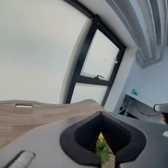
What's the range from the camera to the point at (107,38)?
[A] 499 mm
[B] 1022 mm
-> [B] 1022 mm
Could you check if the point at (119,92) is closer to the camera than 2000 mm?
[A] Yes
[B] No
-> [A] Yes
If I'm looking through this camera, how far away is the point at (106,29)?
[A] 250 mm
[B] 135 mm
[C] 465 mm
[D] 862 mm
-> [D] 862 mm
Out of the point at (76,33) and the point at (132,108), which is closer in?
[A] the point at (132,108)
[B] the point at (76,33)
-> [B] the point at (76,33)
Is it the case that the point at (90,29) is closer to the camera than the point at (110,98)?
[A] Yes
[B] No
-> [A] Yes
